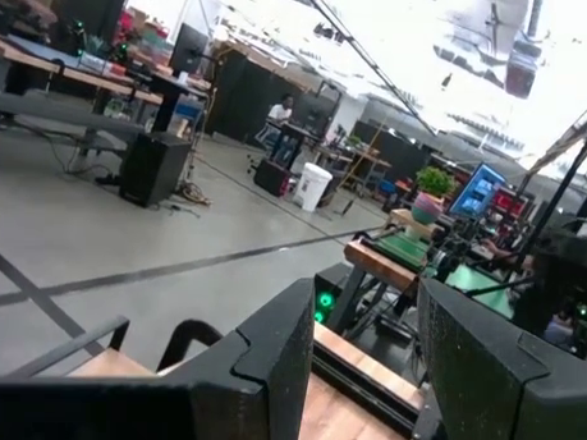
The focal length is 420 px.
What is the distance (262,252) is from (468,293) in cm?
229.3

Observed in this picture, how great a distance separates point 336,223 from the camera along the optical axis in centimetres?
554.0

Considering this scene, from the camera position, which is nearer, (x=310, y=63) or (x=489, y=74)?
(x=489, y=74)

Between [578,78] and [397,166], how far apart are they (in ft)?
7.37

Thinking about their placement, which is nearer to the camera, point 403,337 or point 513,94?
point 403,337

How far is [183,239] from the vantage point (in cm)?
325.3

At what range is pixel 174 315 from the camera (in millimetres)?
2298

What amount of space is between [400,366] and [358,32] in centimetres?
444.7

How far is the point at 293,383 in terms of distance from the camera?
2.95 inches

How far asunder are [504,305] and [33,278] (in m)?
2.19

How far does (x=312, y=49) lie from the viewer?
556.4cm

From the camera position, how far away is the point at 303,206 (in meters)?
5.59

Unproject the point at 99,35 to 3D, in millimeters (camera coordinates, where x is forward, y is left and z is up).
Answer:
(3763, 1671, 1601)

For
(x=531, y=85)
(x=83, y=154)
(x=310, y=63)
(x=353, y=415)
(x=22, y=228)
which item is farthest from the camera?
(x=310, y=63)

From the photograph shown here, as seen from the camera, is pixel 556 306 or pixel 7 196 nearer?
pixel 556 306

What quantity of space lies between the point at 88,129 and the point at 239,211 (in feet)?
5.13

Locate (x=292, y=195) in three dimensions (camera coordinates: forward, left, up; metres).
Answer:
(5.583, 0.001, 0.332)

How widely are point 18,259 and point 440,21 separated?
15.552ft

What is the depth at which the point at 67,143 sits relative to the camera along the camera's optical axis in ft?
12.39

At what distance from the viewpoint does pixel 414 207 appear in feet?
6.88

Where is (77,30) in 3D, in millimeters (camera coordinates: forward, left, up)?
(3601, 1771, 1567)

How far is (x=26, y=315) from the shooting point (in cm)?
188.0

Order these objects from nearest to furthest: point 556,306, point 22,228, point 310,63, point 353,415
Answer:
point 556,306 → point 353,415 → point 22,228 → point 310,63
